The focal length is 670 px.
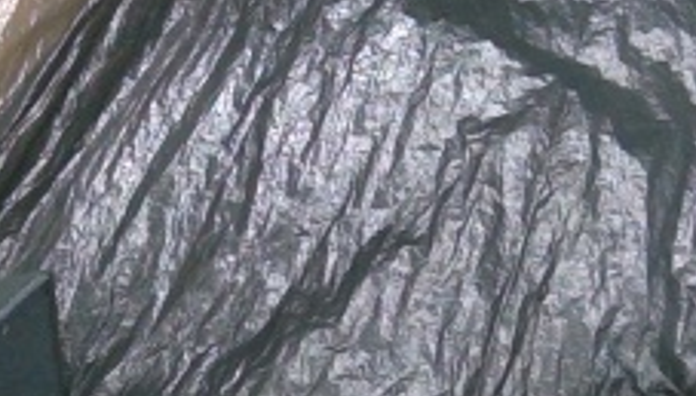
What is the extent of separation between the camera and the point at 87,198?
115 mm

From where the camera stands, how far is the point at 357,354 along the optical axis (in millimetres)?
105

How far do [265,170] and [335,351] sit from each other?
3.5 centimetres

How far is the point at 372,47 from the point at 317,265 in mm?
47

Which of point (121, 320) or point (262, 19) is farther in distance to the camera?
point (262, 19)

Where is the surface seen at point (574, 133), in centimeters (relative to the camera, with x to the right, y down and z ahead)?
(4.2, -1.2, 12.6)

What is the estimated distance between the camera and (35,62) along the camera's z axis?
126 mm

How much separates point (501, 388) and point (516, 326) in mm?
10

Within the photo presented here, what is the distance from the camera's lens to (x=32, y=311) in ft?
0.247

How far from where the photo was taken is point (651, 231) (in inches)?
4.53

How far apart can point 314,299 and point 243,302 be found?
1.2 cm

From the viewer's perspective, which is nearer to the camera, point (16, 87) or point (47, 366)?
point (47, 366)

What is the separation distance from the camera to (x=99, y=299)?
108 mm

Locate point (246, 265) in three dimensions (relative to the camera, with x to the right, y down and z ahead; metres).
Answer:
(-0.017, 0.011, 0.111)

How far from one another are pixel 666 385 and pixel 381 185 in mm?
55

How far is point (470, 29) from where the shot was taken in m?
0.139

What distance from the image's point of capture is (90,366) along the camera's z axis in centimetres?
10.1

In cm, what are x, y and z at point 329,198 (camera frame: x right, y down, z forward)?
(-0.3, 0.0, 11.7)

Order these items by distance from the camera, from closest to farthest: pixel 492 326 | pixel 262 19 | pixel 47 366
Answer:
pixel 47 366
pixel 492 326
pixel 262 19

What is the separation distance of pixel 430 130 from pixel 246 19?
0.044 m

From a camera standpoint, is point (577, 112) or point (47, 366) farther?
point (577, 112)

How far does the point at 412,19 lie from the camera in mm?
138

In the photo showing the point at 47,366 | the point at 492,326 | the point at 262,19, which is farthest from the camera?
the point at 262,19
